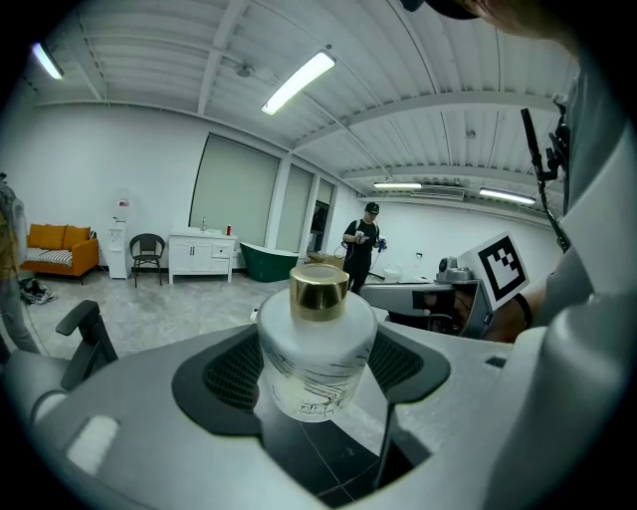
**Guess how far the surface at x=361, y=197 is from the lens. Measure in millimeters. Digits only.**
5040

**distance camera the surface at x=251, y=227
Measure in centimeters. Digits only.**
305.7

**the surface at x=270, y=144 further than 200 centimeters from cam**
yes

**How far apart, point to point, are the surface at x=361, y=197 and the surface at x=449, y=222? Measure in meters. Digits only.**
2.917

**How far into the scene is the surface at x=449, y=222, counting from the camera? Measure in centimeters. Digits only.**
341.5

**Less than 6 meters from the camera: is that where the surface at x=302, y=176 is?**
yes

